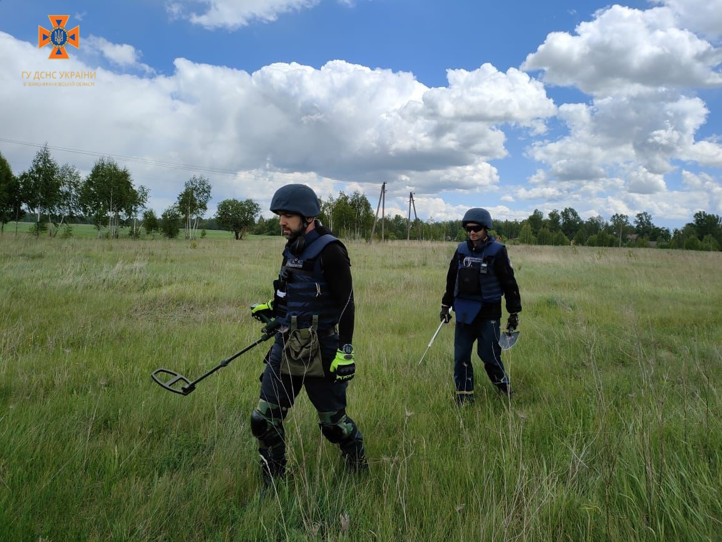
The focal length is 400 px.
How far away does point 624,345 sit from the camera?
5.85 m

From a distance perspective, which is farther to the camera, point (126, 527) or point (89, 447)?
point (89, 447)

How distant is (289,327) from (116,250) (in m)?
19.0

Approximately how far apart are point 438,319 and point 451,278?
3.18 m

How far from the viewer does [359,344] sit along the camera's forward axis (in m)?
5.98

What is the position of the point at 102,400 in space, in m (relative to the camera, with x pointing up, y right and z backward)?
(-1.16, -2.32, -3.58)

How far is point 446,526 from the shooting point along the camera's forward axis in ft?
7.24

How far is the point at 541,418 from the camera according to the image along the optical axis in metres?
3.51

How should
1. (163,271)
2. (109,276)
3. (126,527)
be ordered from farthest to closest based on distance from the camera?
(163,271) > (109,276) > (126,527)

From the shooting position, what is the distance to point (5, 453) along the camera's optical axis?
265 cm

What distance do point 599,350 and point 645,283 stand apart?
8.65m

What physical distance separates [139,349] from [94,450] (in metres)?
2.52

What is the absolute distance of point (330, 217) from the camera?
157 ft

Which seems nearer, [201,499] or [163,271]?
[201,499]

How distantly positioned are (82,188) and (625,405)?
54.1m

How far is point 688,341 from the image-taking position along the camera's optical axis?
618cm

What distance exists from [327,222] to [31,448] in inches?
1903

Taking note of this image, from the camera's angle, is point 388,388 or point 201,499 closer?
point 201,499

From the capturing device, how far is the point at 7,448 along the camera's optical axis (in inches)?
106

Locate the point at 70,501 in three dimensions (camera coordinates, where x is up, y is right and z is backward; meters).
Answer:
(-1.36, -1.71, -2.35)

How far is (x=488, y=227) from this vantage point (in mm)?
4311

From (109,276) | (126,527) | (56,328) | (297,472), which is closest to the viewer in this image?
(126,527)

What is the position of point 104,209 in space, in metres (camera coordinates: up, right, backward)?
(6.94, -28.98, -45.12)
